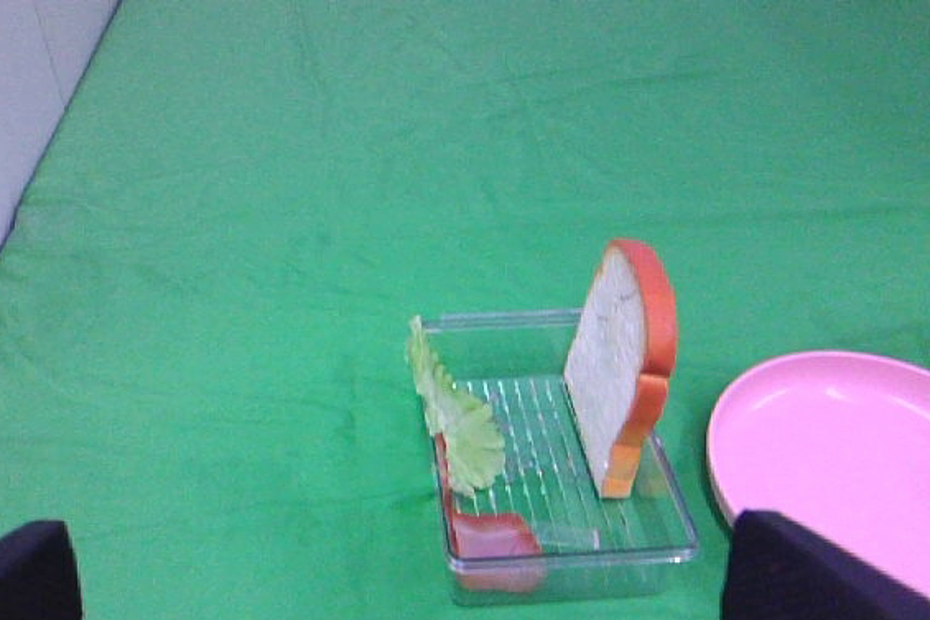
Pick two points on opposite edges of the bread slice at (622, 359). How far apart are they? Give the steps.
Physical size ≈ 14.3 cm
Edge pixels: (589, 470), (655, 251)
Apparent size = √((655 - 589)² + (470 - 251)²) = 229 px
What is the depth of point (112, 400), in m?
0.555
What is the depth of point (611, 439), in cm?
47.5
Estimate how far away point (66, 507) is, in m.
0.493
